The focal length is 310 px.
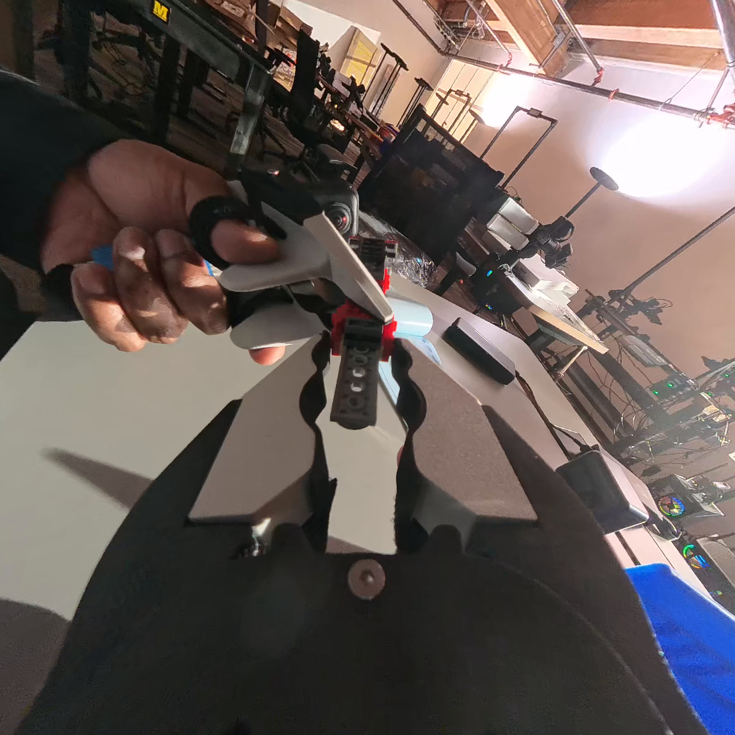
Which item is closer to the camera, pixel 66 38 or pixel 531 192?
pixel 66 38

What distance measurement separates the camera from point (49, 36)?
1687mm

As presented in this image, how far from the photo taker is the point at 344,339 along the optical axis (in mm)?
132

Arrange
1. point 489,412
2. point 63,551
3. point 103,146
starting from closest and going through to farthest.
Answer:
point 489,412
point 63,551
point 103,146

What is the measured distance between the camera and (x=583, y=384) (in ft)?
9.886

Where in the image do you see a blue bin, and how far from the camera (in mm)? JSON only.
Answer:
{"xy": [696, 636], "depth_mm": 192}

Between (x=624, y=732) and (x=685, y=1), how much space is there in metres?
5.795

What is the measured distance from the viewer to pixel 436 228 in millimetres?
1298

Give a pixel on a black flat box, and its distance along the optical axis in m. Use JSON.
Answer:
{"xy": [477, 354], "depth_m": 0.496}

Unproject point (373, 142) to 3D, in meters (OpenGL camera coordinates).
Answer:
(0.055, 1.938, -2.661)

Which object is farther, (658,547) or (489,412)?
(658,547)

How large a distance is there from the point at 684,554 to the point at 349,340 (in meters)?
2.379

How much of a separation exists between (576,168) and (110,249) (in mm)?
5596

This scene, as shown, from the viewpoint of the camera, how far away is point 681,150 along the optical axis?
3294 millimetres

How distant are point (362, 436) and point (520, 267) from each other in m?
1.479

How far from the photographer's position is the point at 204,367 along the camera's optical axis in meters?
0.216

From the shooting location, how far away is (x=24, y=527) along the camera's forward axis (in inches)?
4.87

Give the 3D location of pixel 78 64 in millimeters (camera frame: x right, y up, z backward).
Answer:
(-1339, 1406, -1429)

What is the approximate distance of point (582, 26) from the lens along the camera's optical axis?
13.304 ft
